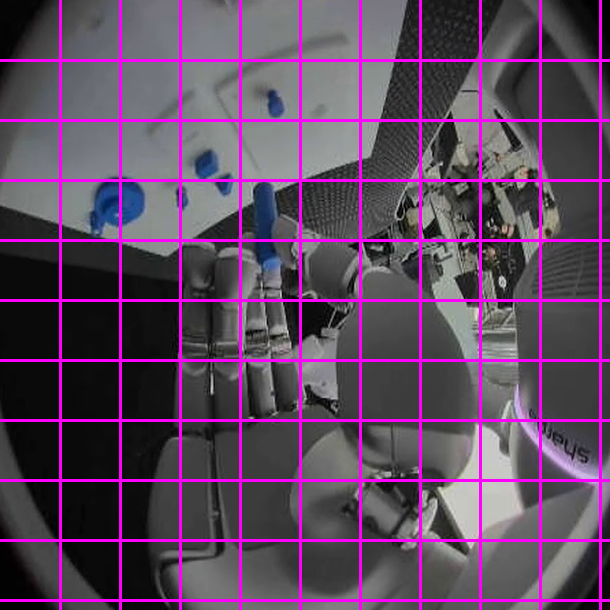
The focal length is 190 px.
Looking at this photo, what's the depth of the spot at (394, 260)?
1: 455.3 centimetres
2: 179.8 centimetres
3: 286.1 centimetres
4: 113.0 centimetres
4
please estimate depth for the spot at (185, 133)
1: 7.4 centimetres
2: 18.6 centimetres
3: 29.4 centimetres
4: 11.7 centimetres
4
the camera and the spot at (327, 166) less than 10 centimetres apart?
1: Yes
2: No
2
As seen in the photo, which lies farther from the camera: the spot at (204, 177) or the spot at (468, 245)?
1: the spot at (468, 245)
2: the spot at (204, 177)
1
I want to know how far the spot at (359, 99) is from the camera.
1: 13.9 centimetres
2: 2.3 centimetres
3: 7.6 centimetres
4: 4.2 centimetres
1
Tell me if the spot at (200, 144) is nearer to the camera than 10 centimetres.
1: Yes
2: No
2
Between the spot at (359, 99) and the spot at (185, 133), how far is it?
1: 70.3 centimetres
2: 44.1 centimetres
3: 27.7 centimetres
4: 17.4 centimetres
4
